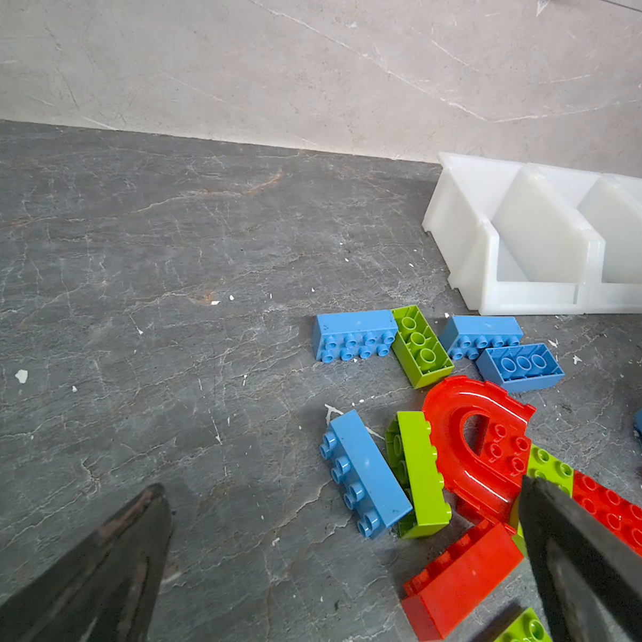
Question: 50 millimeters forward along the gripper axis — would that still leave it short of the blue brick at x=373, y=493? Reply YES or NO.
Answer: YES

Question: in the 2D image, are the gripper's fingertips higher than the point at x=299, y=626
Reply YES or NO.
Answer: YES.

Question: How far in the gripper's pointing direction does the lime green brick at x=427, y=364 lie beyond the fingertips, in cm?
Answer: Still 17.5 centimeters.

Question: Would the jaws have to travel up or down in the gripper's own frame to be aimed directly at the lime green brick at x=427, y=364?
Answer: In the tool frame, the vertical direction toward the lime green brick at x=427, y=364 is down.

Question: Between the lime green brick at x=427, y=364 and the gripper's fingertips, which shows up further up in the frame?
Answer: The lime green brick at x=427, y=364 is further up in the frame.

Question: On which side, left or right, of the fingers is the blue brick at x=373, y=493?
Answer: Should be right.

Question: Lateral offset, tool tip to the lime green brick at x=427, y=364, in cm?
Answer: 6.4 centimeters to the right to line up with the lime green brick at x=427, y=364.

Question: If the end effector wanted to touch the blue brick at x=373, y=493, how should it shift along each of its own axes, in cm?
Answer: The fingertips will meet the blue brick at x=373, y=493 after a gripper-frame move of 1.5 centimeters to the right, 9.3 centimeters down and 7.5 centimeters forward.

